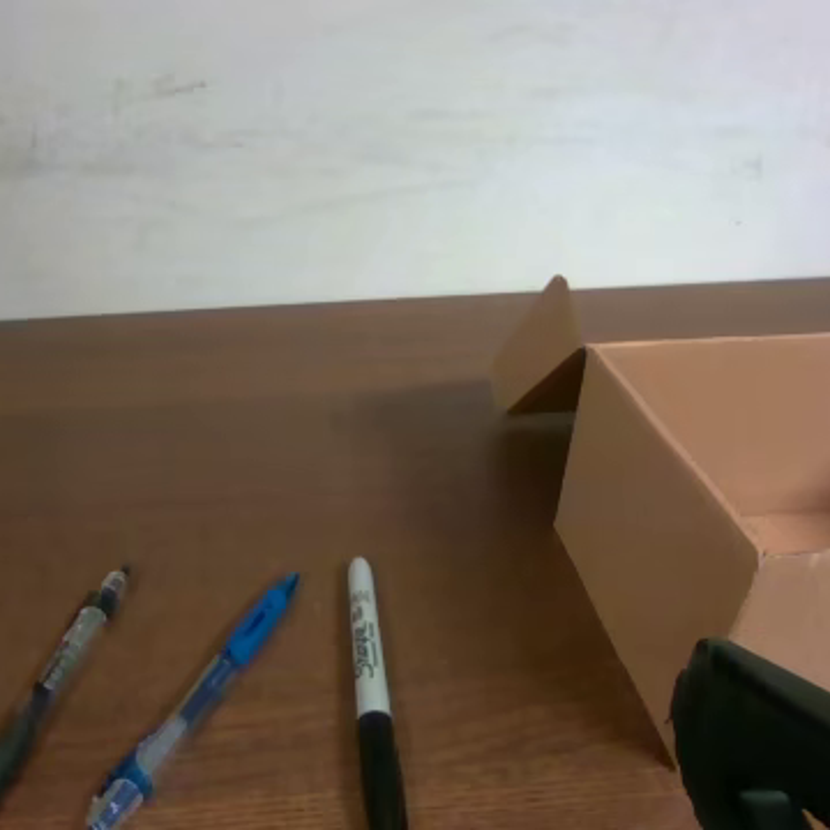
**With the gripper at the image centre, which of its sides is less likely to bump the blue pen at <125, 794>, right or left?**
right

**In the camera's view, which way, right or left, should the grey pen at <8, 752> be pushed to move it toward the gripper?**
right

